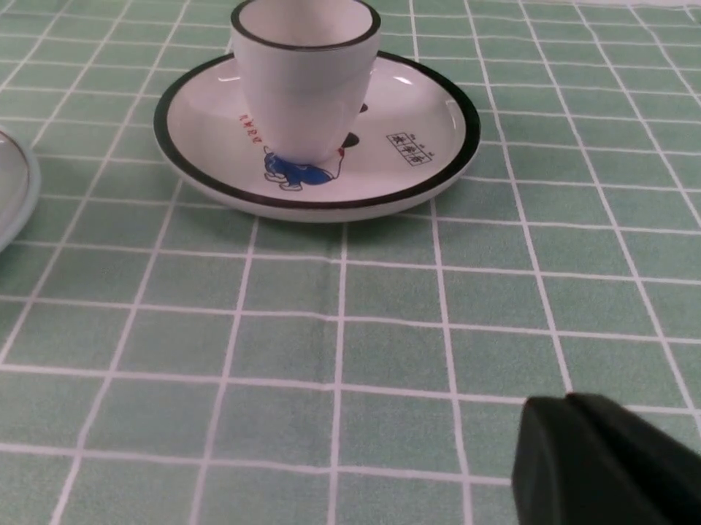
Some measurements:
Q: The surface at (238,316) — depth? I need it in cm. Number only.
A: 30.5
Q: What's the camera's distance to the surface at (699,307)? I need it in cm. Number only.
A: 32.4
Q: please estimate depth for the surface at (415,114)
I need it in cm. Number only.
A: 42.9
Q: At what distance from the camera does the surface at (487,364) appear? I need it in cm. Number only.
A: 29.1
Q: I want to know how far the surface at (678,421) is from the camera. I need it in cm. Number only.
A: 27.4
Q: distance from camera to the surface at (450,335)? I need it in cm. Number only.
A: 30.3
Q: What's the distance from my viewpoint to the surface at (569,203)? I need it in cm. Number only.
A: 38.1
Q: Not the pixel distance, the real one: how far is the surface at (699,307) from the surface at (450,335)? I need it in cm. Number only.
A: 12.2
